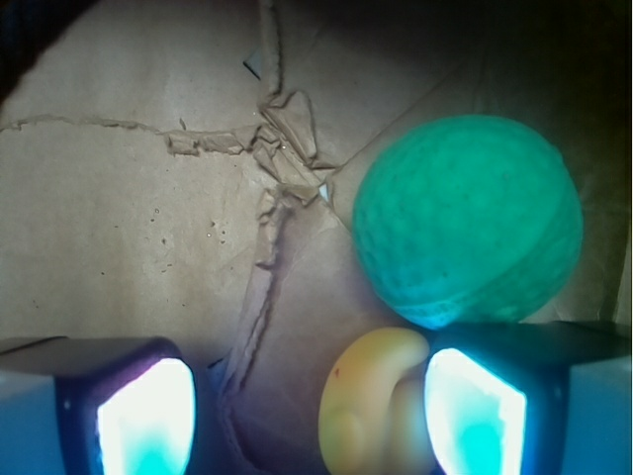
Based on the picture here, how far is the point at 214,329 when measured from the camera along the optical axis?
0.12 metres

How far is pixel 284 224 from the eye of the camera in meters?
0.12

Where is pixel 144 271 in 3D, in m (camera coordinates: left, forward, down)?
(0.057, 0.118, 0.011)

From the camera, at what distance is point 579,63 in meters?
0.12

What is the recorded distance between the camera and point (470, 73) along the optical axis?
0.13 m

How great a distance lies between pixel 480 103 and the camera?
0.12 metres

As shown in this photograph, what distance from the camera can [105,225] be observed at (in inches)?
4.62

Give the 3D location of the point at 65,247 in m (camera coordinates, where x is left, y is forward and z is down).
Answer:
(0.087, 0.116, 0.002)

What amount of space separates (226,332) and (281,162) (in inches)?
2.59

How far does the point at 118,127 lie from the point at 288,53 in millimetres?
71

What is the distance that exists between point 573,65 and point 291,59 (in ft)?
0.38

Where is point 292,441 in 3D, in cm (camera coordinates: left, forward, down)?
(0.3, 11.3, 7.1)

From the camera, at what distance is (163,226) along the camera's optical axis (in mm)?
119

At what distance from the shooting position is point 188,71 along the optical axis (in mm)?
122

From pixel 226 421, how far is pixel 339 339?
0.161 feet

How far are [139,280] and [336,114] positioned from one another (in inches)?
3.81

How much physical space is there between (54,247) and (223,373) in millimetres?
77

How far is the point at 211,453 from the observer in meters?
0.11
